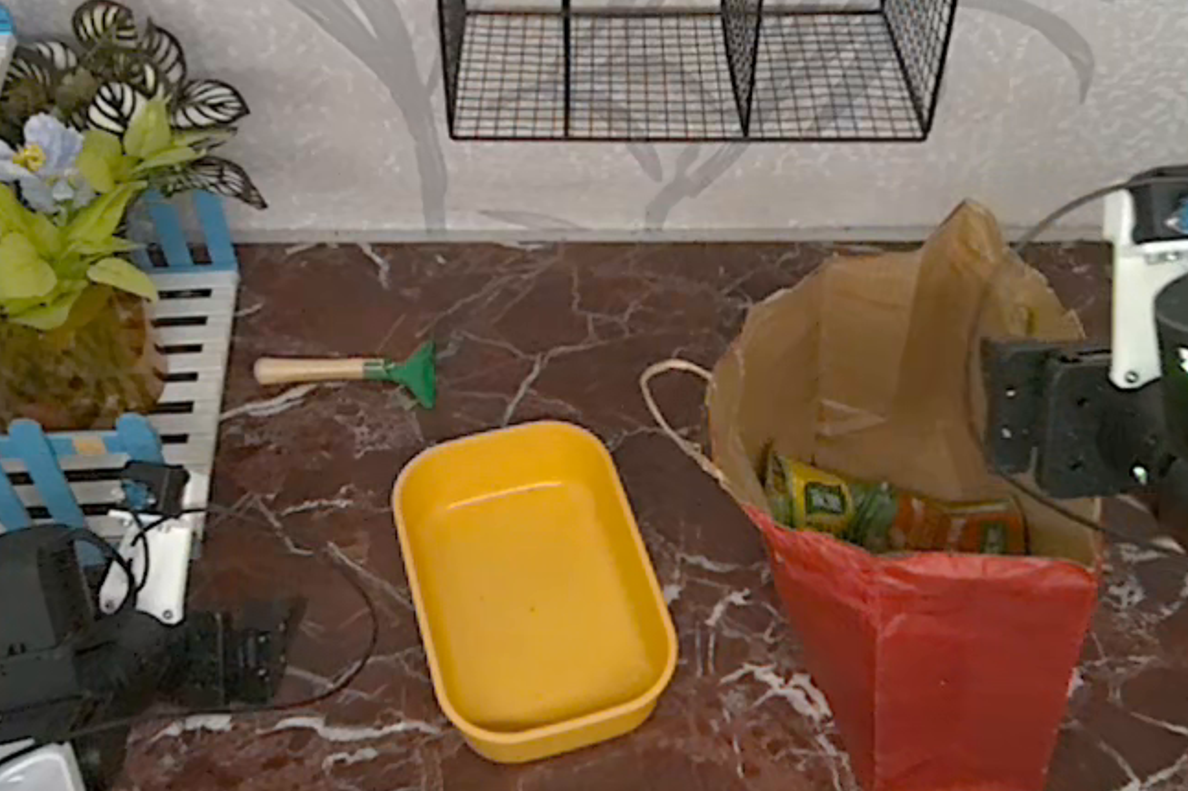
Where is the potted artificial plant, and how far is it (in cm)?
(59, 315), 92.3 cm
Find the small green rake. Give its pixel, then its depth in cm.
(422, 374), 116.1 cm
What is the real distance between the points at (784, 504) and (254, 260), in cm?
55.8
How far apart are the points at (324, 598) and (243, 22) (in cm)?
46.8
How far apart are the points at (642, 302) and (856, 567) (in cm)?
49.2
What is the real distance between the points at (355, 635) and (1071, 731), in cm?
51.0
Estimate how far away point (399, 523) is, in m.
0.97
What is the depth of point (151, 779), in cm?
91.9
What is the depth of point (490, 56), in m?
0.98
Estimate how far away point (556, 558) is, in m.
1.02
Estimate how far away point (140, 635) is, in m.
0.78
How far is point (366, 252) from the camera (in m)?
1.23
